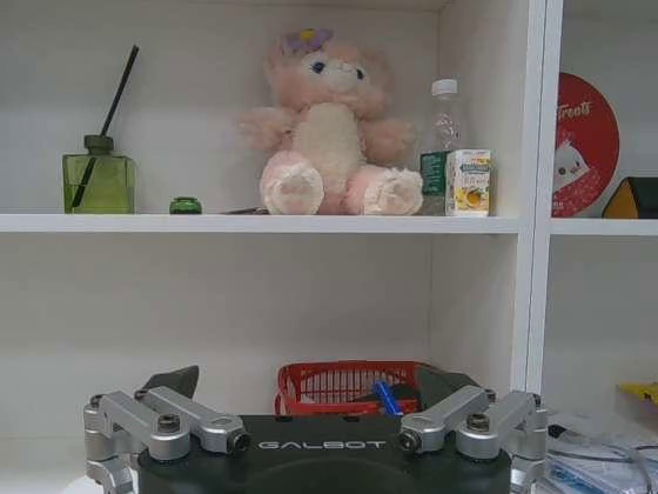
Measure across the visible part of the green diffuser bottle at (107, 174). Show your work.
True size ≈ 9.8 cm
Edge pixels: (64, 174), (134, 174)
Size in the image = 134 - 64 = 70 px
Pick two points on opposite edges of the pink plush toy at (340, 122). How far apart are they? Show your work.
True size ≈ 22.0 cm
Edge pixels: (240, 122), (401, 122)
Size in the image = 401 - 240 = 161 px
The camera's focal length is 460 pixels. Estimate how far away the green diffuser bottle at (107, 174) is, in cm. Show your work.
Depth = focal length * true size / size in the image = 460 * 9.8 / 70 = 64.4 cm
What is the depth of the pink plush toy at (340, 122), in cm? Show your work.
Depth = focal length * true size / size in the image = 460 * 22.0 / 161 = 62.9 cm
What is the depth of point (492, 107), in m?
0.564
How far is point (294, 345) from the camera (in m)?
0.748
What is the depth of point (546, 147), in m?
0.506
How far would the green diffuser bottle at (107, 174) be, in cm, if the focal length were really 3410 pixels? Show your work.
Depth = focal length * true size / size in the image = 3410 * 9.8 / 70 = 477.4 cm
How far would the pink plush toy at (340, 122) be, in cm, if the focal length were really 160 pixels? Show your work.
Depth = focal length * true size / size in the image = 160 * 22.0 / 161 = 21.9 cm
